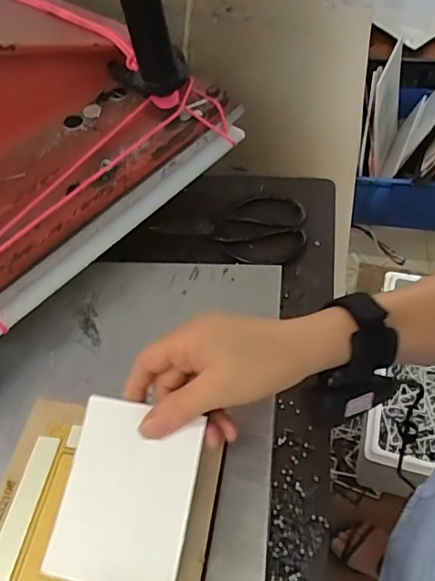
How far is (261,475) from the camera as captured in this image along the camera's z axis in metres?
0.401

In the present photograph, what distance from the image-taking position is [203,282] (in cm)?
50.2

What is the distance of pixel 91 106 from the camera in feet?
1.615

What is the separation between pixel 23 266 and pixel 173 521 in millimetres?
229

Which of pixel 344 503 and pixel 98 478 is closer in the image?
pixel 98 478

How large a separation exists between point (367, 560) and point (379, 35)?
196.8 cm

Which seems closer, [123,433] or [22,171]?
[123,433]

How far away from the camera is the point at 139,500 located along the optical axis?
352mm

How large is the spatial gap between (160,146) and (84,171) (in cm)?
7.4

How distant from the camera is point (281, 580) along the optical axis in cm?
38.4

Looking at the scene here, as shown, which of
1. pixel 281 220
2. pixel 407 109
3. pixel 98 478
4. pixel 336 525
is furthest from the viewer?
pixel 407 109

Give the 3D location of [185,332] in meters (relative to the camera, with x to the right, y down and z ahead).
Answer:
(-0.021, 0.027, 0.351)

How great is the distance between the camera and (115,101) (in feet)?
1.630

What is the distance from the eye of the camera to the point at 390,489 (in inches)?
48.58

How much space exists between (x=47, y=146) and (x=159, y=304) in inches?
7.06

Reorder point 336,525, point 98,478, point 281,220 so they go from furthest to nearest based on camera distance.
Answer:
point 336,525 → point 281,220 → point 98,478

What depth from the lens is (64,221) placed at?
1.455 feet

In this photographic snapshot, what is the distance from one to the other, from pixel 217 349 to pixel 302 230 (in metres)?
0.252

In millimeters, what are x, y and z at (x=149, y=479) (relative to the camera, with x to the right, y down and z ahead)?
(-44, 122, 354)

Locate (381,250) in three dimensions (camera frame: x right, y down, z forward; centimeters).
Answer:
(60.1, -15.1, 183.9)

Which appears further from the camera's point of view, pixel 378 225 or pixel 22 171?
pixel 378 225

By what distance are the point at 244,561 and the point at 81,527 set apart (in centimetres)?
11.2

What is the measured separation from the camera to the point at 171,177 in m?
0.501
